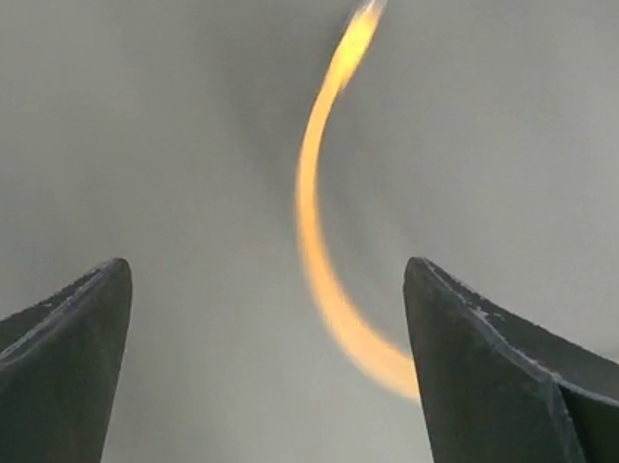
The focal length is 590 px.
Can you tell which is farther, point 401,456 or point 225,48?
point 401,456

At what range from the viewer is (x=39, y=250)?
11.05 inches

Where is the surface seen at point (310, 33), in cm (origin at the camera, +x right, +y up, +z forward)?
(0.0, 8.7, 25.3)

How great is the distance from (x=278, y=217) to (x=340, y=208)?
0.093ft

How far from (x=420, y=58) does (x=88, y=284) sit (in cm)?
18.4

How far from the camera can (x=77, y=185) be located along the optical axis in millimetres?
273

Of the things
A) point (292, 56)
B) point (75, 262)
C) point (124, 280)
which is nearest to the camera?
point (124, 280)

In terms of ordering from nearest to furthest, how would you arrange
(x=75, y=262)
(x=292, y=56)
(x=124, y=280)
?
(x=124, y=280)
(x=292, y=56)
(x=75, y=262)

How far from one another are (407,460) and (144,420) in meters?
0.128

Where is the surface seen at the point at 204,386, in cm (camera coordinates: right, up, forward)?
(-5.1, -7.4, 28.6)

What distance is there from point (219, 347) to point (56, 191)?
10.8 centimetres

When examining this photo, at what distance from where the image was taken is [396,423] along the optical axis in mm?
281

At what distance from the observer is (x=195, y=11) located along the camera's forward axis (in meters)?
0.255

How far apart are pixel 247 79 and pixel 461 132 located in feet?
0.319

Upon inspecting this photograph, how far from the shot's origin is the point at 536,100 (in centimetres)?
25.2

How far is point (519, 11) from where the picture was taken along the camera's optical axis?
246mm

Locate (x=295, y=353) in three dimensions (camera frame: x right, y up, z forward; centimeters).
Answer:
(-0.7, -5.7, 27.9)

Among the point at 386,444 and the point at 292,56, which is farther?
the point at 386,444

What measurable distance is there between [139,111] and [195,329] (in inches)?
4.18

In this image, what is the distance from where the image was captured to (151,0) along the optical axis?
25.6 centimetres

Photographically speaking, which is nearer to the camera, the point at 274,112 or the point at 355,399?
the point at 274,112

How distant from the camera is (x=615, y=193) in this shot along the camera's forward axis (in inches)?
10.09

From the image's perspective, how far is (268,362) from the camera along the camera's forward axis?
0.281 meters
